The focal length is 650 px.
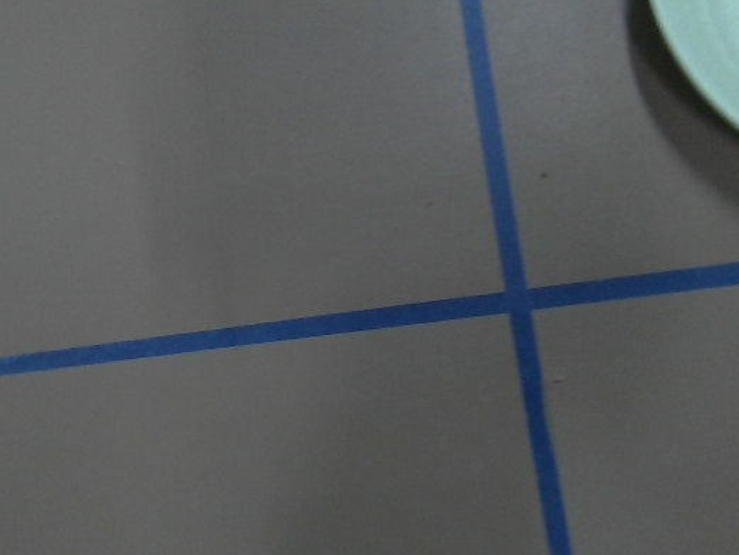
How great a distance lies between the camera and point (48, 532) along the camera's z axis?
1.082ft

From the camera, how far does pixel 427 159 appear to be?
318 millimetres

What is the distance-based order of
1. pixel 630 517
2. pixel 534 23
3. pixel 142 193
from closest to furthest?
pixel 630 517 < pixel 534 23 < pixel 142 193

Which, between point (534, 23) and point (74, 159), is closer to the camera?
point (534, 23)

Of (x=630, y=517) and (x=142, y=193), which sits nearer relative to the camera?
(x=630, y=517)

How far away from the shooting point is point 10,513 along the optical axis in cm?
33.4

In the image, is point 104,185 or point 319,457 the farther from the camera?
point 104,185

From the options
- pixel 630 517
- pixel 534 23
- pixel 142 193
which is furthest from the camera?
pixel 142 193

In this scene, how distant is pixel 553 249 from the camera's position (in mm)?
306

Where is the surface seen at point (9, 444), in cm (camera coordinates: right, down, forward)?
(-19.1, 8.9, 33.7)

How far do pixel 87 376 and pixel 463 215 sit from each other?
0.209 meters

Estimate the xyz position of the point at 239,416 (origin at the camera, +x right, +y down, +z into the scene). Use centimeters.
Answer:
(-6.4, 6.9, 32.0)

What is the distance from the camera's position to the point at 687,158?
30.2 centimetres

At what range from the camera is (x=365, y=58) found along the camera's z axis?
12.90 inches

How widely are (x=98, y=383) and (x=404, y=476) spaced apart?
0.536ft

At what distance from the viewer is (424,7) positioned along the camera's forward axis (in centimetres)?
32.6

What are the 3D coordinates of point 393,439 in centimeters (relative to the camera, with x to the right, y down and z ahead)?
(1.1, 7.7, 31.0)

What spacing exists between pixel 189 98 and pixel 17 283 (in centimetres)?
13.6

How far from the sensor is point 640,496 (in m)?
0.291

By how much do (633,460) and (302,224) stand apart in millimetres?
186

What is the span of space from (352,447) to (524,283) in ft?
0.369

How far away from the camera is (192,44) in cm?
34.3

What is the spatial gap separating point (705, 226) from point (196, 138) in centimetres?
24.7
